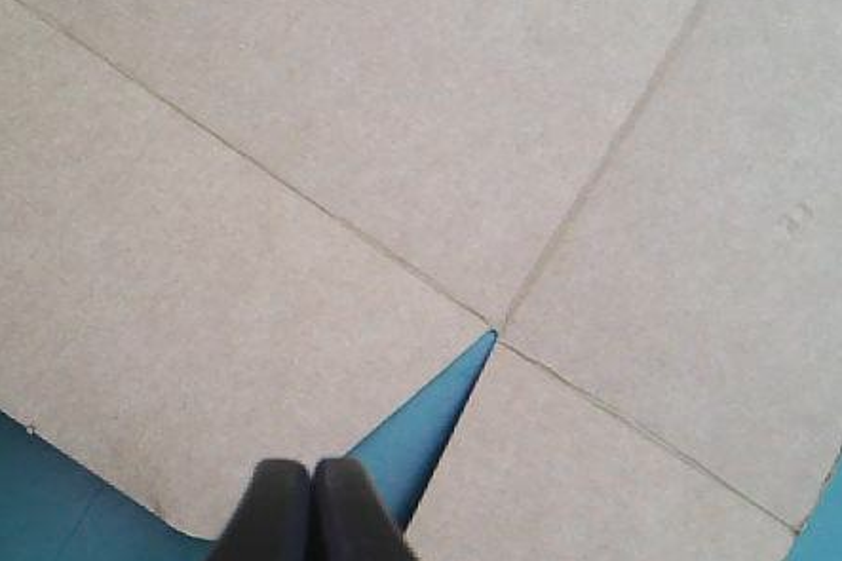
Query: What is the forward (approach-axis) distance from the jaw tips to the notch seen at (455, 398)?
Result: About 0.12 m
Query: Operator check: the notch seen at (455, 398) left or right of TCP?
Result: Right
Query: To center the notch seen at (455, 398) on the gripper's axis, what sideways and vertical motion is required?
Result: 0.04 m right / 0.05 m down
